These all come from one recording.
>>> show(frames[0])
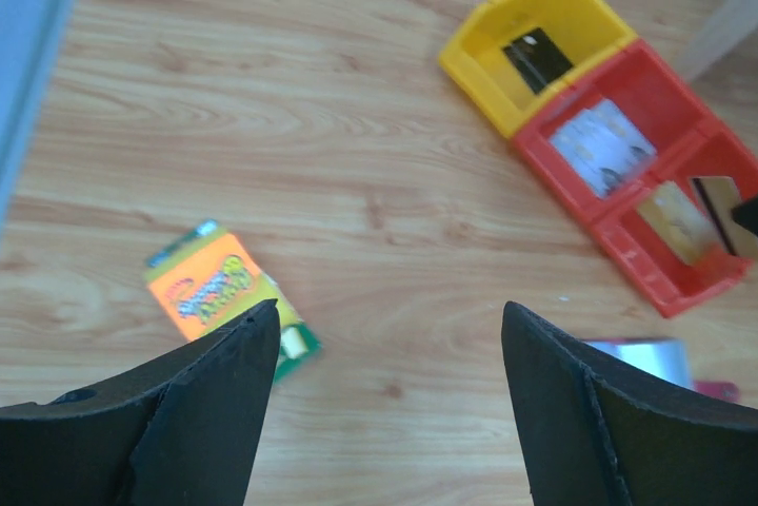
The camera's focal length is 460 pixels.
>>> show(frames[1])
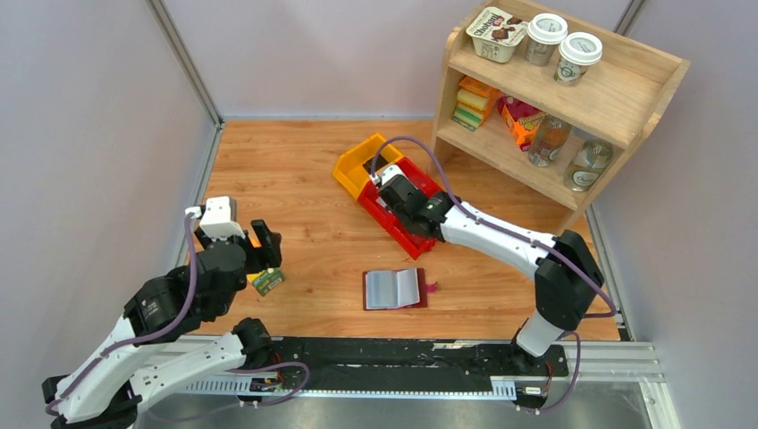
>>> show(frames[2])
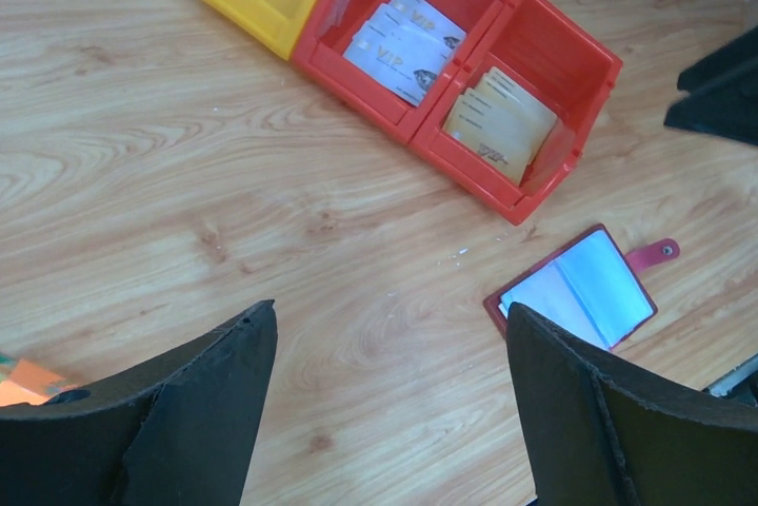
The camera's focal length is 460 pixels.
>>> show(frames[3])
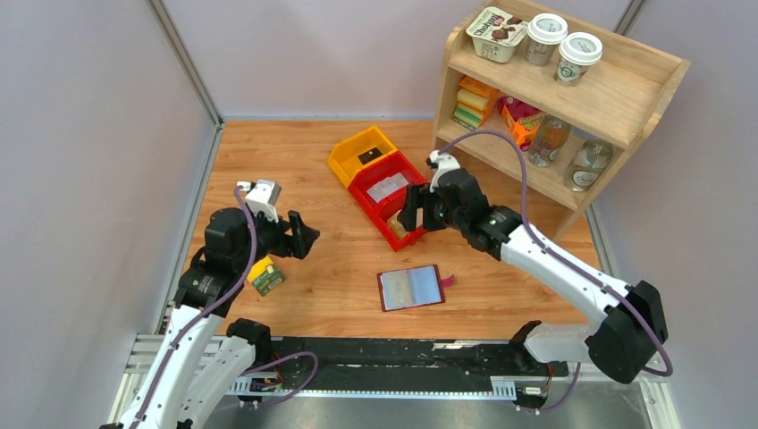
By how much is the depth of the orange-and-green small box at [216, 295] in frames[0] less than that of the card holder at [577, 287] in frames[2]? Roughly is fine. 0.09 metres.
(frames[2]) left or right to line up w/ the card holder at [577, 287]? Right.
